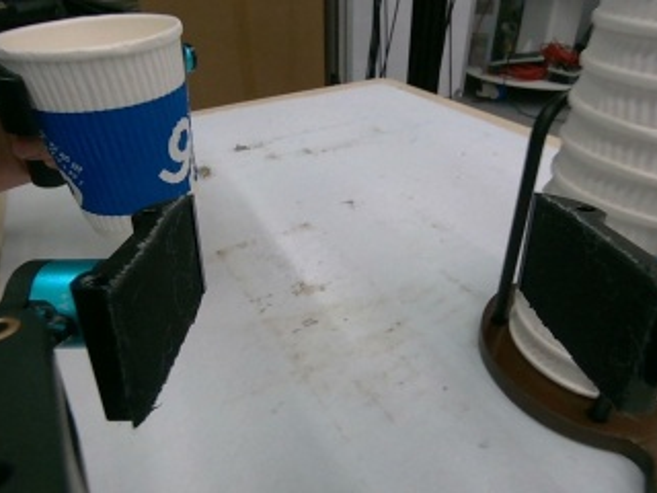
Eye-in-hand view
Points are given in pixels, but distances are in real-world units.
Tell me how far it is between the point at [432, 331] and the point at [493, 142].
0.304 m.
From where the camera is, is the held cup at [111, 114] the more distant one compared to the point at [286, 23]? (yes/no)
No.
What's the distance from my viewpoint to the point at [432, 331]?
0.250 m.
